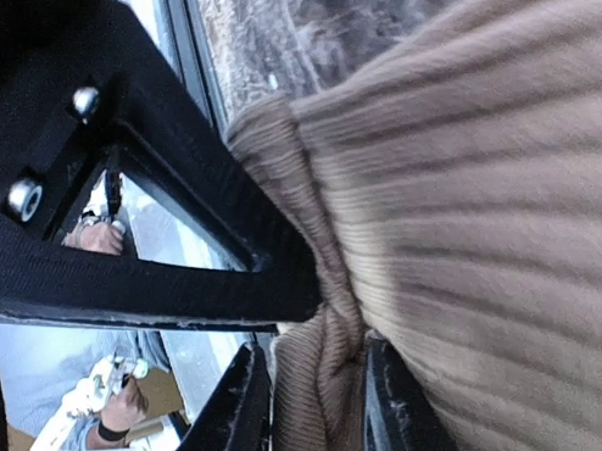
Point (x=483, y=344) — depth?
6.9 cm

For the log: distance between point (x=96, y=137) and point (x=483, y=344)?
8.8 cm

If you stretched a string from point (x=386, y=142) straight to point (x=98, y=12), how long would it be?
6.5 cm

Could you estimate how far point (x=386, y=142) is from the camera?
7.9 cm

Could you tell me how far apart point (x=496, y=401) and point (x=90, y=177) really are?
9.5 cm

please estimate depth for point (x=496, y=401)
6.7 cm

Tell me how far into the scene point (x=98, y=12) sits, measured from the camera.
7.0 cm

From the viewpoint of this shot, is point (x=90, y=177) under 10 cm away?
Yes

